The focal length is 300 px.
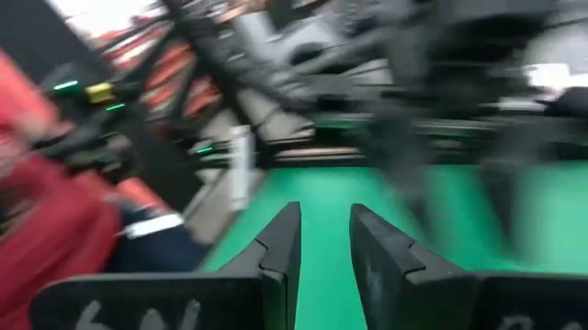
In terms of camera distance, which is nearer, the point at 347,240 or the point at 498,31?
the point at 498,31

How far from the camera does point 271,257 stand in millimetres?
66

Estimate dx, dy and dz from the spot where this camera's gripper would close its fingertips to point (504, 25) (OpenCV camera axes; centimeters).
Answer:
(11.2, -10.2, 6.5)

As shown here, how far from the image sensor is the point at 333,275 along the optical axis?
0.36 metres

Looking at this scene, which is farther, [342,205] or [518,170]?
[342,205]

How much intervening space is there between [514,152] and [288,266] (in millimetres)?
199

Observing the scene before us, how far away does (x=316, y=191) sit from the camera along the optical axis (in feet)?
1.60

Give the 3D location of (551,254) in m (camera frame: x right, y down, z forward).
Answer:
(0.233, 0.081, 0.270)

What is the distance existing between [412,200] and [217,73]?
380 mm

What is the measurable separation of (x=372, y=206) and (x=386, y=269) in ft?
1.15

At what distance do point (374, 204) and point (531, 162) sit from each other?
22.6cm

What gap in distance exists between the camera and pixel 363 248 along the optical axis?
87 millimetres

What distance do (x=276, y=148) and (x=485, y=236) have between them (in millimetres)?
374

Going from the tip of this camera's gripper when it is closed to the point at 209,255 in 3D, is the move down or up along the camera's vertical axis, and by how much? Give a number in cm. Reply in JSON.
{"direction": "down", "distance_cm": 12.7}

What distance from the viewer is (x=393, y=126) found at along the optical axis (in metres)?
0.20

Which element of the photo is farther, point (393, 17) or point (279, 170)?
point (279, 170)

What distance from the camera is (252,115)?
52.3cm

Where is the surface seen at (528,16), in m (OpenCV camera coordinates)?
(0.132, -0.085, 0.168)

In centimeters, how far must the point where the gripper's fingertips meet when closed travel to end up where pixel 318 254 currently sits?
29.8

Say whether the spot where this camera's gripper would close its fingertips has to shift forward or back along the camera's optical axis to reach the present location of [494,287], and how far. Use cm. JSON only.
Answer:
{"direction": "back", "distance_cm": 7.1}

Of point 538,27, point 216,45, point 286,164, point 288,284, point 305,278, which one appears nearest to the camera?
point 288,284

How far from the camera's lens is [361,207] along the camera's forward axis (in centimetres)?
9.8

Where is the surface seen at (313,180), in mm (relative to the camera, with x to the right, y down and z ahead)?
(28, 24, 515)

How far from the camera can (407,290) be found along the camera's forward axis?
2.42 inches

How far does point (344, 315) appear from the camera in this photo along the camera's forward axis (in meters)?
0.31

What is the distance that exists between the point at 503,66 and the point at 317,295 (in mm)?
288

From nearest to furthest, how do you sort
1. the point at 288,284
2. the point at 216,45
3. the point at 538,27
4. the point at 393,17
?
the point at 288,284, the point at 538,27, the point at 393,17, the point at 216,45
